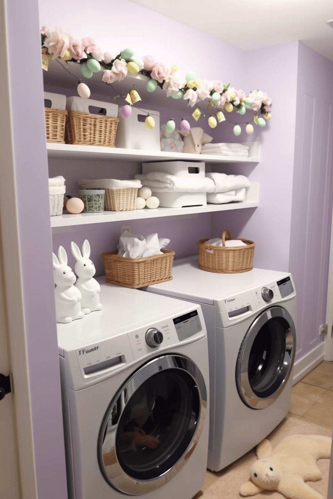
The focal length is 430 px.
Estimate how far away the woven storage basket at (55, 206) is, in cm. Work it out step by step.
Edges: (56, 194), (56, 215)
Real size ≈ 8.7 cm
Size in the image = 215 - 194 = 21 px
Distance from the camera = focal length * real size / size in the image = 430 * 8.7 / 21 = 178.1 cm
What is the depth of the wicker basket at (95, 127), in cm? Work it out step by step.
Edges: (65, 126), (116, 134)
Real size ≈ 21.9 cm
Size in the image = sqrt((116 - 65)^2 + (134 - 126)^2) = 52 px
Distance from the camera = focal length * real size / size in the image = 430 * 21.9 / 52 = 181.1 cm
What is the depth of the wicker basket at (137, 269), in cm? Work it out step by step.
Edges: (104, 268), (172, 267)
Real size ≈ 35.5 cm
Size in the image = sqrt((172 - 104)^2 + (268 - 267)^2) = 68 px
Distance from the camera = focal length * real size / size in the image = 430 * 35.5 / 68 = 224.5 cm
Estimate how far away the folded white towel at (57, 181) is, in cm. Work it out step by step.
Edges: (48, 181), (65, 180)
Real size ≈ 6.8 cm
Size in the image = sqrt((65 - 48)^2 + (181 - 180)^2) = 17 px
Distance from the camera = focal length * real size / size in the image = 430 * 6.8 / 17 = 172.0 cm
